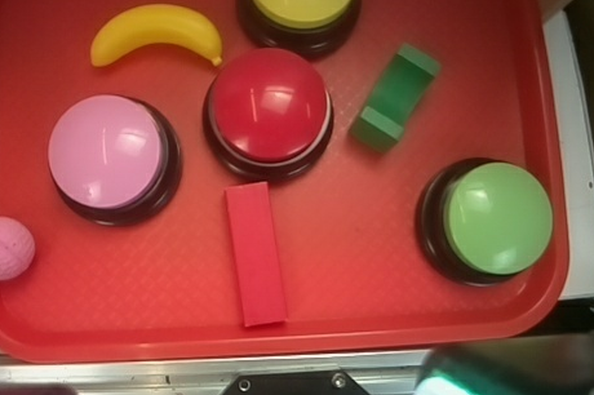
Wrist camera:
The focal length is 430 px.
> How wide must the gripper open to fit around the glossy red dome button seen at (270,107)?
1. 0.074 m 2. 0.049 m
1.
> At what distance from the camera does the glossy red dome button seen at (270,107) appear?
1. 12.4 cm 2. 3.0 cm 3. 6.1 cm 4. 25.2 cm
4.
